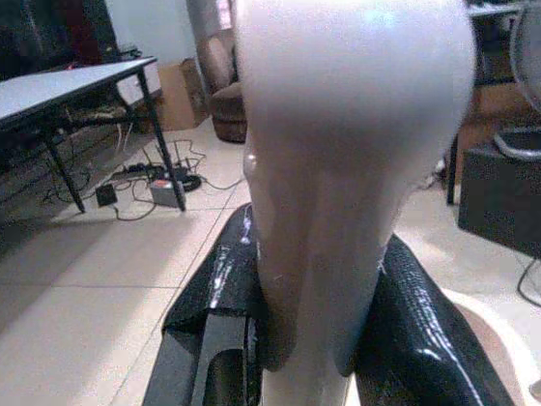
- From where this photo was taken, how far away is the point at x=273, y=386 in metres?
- 0.081 m.
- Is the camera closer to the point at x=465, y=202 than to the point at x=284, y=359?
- No.
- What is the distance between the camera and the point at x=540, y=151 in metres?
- 0.995 m.
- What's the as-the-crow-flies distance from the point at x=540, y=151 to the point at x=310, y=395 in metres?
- 1.151 m.
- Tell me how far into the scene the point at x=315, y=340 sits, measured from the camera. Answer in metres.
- 0.066 m.
